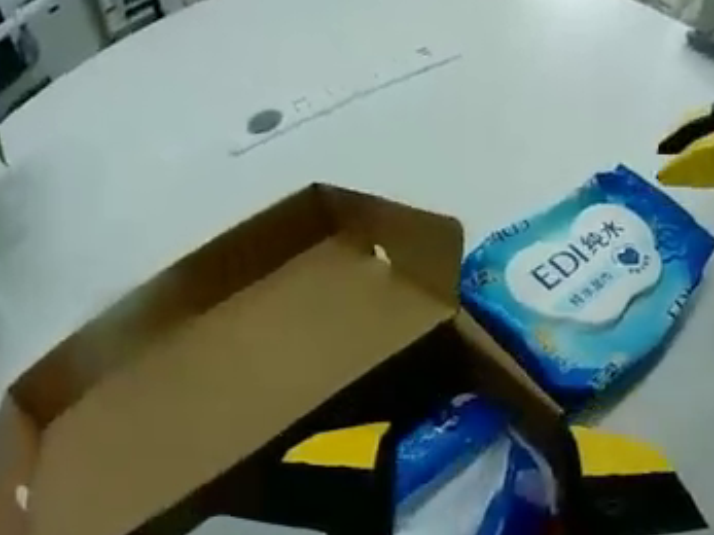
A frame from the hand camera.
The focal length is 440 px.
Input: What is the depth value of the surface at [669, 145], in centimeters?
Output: About 21.7 centimeters from the camera.
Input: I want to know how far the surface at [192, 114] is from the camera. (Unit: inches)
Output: Maybe 18.9 inches.
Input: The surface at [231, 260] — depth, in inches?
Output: It's 11.3 inches away.
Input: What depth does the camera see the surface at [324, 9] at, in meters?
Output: That's 0.613 meters.
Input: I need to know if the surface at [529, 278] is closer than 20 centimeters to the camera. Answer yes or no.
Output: No
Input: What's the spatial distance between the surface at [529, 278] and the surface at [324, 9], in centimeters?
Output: 58.4 centimeters
